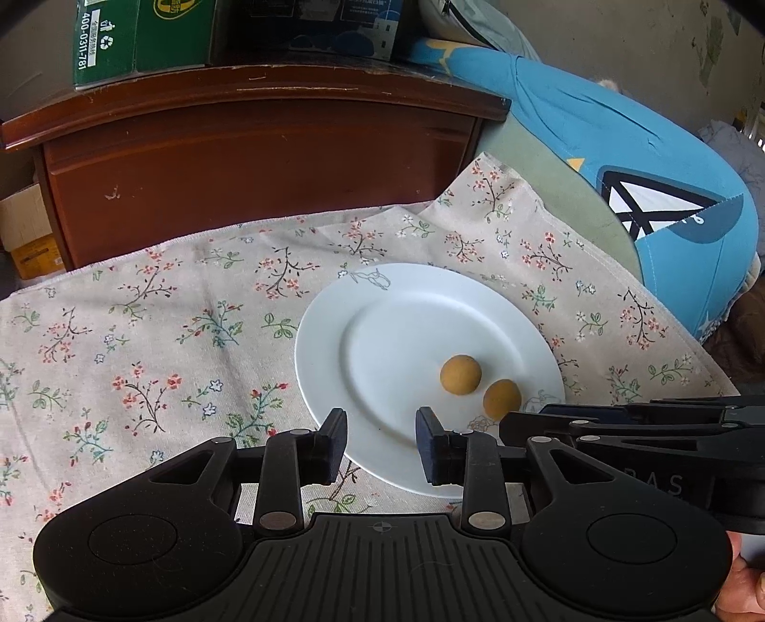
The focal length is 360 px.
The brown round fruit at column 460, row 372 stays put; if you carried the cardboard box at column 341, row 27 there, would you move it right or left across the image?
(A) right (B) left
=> (A) right
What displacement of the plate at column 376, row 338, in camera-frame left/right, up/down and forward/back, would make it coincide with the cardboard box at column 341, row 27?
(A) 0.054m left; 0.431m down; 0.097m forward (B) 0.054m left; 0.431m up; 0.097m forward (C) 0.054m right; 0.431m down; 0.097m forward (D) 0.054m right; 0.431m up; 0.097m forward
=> (B) 0.054m left; 0.431m up; 0.097m forward
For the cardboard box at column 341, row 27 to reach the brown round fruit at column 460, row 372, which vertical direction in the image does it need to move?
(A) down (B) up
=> (A) down
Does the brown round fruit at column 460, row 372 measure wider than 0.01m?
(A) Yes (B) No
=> (A) Yes
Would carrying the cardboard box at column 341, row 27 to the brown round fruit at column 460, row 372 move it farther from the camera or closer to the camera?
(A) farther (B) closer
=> (B) closer
